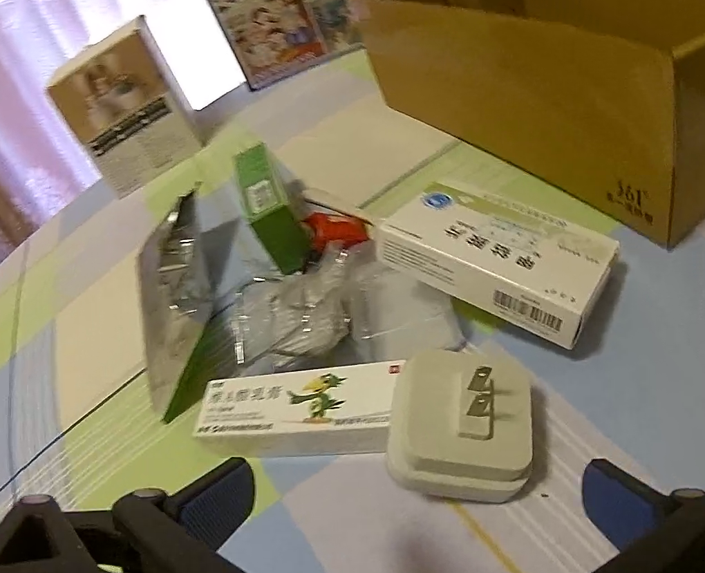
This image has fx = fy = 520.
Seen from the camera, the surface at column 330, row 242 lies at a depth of 34.8 cm.
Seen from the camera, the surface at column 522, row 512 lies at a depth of 20.9 cm.
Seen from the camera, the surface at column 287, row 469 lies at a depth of 27.2 cm.
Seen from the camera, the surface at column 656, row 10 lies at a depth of 35.2 cm.
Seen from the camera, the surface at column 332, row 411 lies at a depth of 25.3 cm.
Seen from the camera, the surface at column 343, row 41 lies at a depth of 65.2 cm.
